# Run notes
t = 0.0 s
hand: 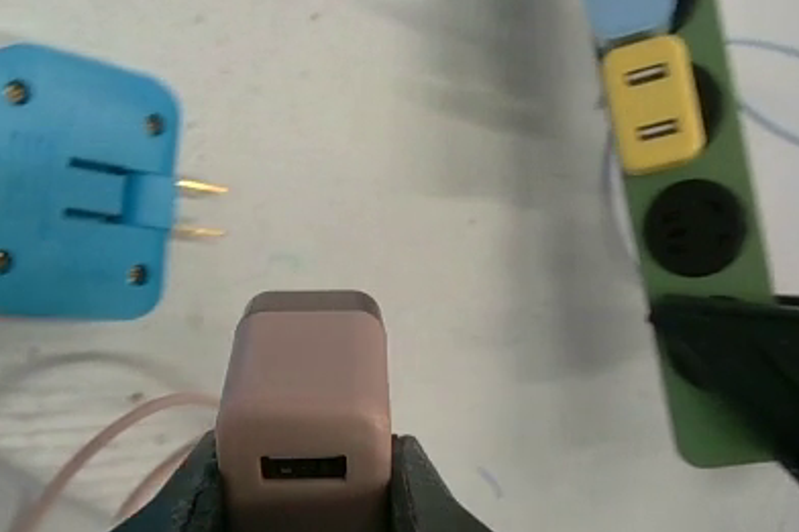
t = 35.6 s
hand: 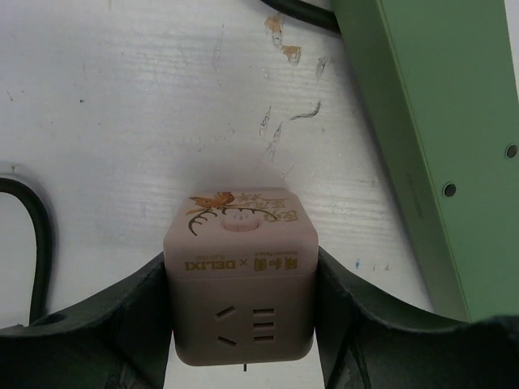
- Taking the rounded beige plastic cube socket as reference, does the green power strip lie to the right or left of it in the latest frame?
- Right.
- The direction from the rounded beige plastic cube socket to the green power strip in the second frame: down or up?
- Up.
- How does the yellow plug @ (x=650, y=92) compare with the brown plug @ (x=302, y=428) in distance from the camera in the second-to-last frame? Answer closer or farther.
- Farther.
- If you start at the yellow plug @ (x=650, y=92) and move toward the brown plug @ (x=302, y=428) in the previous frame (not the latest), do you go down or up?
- Down.
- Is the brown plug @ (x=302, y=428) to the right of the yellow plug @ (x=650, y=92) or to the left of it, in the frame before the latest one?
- Left.
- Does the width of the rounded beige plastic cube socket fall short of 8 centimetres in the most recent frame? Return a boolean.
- True
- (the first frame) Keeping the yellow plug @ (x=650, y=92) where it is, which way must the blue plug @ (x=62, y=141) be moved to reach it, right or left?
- Right.
